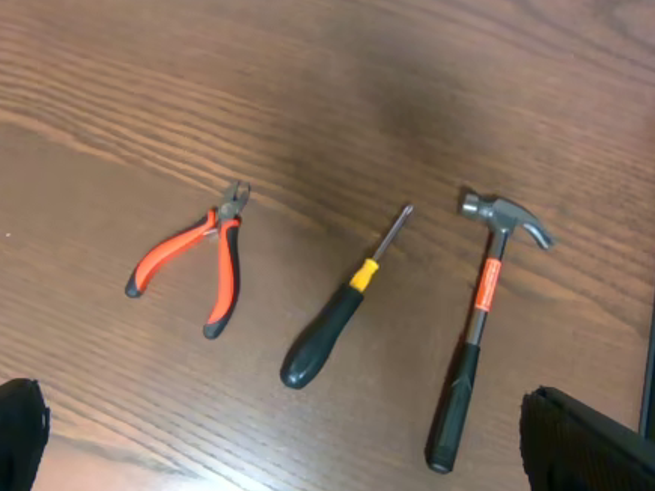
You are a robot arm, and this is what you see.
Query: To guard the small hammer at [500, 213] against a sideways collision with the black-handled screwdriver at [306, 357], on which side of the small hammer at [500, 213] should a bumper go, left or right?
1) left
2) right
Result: 1
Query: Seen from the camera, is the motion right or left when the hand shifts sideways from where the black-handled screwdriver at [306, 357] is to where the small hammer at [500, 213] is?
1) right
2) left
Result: 1
